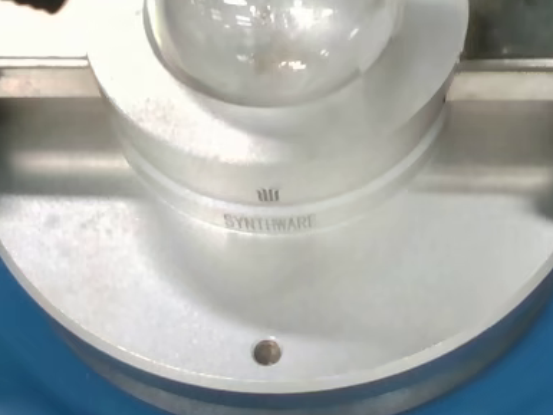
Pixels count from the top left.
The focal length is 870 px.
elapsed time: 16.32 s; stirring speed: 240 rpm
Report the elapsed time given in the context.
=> The elapsed time is 16.32 s.
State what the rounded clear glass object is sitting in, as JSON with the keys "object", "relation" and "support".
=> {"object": "rounded clear glass object", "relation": "in", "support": "round silver metal block"}
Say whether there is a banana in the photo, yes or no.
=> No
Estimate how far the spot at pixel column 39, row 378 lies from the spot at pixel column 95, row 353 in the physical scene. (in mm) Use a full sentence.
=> Taking depth into account, the spot at pixel column 95, row 353 and the spot at pixel column 39, row 378 are 30 mm apart.
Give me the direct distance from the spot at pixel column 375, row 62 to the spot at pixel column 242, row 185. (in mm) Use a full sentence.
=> The actual distance between the spot at pixel column 375, row 62 and the spot at pixel column 242, row 185 is close to 37 mm.
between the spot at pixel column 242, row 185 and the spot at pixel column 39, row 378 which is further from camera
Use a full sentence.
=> In terms of distance to the camera, between the spot at pixel column 242, row 185 and the spot at pixel column 39, row 378 the larger belongs to the spot at pixel column 39, row 378.
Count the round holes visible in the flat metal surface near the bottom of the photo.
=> One hole
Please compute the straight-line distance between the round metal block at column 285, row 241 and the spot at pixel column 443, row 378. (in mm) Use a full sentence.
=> The round metal block at column 285, row 241 and the spot at pixel column 443, row 378 sit about 46 mm from each other.
